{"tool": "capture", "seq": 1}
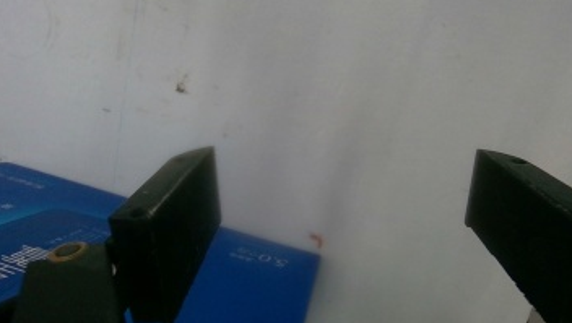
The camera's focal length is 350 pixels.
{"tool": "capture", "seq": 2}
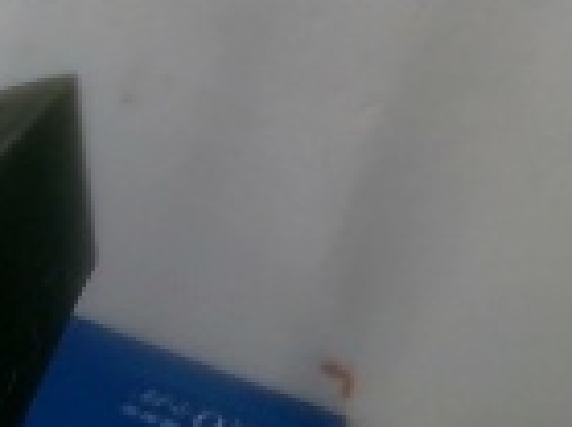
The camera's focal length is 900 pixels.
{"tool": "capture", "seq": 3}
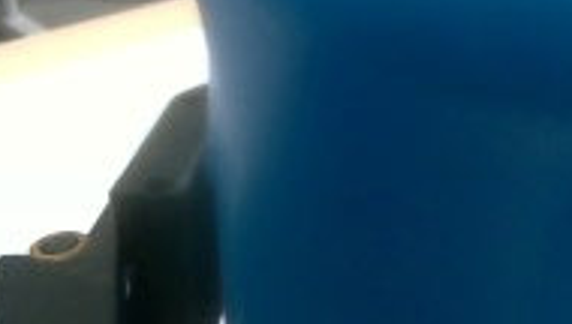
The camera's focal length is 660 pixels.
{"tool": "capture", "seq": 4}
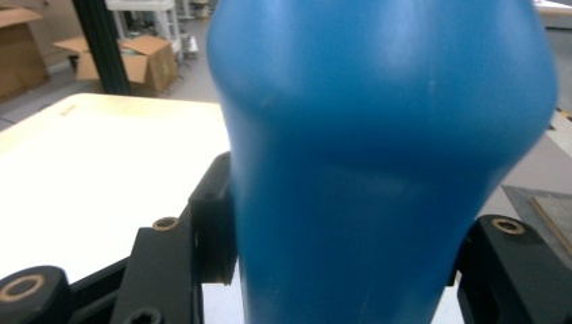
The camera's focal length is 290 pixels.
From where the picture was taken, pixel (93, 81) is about 234 centimetres away.
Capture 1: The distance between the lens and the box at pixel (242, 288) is 18 centimetres.
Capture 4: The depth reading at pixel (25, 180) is 32 centimetres.
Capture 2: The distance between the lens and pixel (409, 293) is 24 centimetres.
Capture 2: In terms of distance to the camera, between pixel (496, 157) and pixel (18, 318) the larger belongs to pixel (496, 157).
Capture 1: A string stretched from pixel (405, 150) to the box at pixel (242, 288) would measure 13 centimetres.
